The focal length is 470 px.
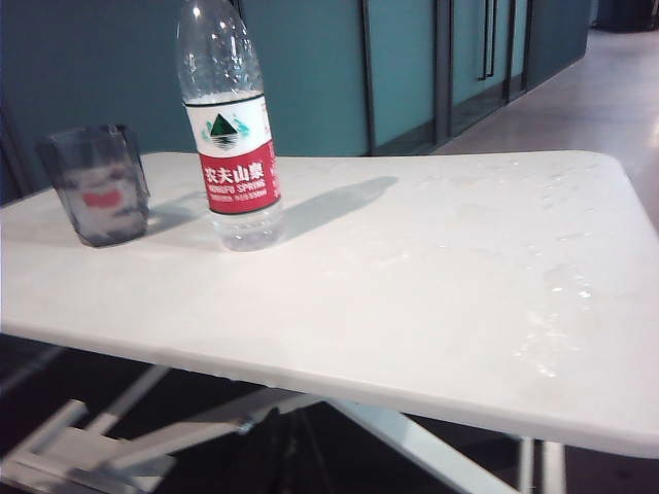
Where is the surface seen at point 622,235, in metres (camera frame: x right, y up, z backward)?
(0.241, 0.009, -0.395)

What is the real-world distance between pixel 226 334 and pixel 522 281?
21.3 cm

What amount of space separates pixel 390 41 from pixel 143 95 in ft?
7.118

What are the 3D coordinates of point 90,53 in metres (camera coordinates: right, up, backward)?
(-0.792, 0.622, -1.518)

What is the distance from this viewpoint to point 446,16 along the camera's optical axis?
3.810m

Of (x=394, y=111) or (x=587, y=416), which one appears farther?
(x=394, y=111)

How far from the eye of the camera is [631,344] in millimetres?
270

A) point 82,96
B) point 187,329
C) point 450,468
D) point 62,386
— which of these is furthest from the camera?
point 82,96

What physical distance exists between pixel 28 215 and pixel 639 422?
2.095 ft

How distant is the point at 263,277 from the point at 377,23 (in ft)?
10.495

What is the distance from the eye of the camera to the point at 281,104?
251.4 cm

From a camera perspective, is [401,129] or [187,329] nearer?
[187,329]

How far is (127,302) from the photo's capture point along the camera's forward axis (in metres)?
0.362

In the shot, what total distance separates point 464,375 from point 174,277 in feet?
0.820

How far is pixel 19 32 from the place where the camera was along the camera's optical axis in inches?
52.16

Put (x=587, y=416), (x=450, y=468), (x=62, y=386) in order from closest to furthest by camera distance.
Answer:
(x=587, y=416) → (x=450, y=468) → (x=62, y=386)

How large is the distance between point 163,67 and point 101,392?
4.593 ft

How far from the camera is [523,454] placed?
1.820 ft

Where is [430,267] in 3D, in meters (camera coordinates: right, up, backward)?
(0.076, -0.017, -0.370)

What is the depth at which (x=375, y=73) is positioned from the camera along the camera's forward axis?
10.726 feet

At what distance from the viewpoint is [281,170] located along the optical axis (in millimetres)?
663

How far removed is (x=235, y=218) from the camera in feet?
1.327

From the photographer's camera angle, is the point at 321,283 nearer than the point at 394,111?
Yes
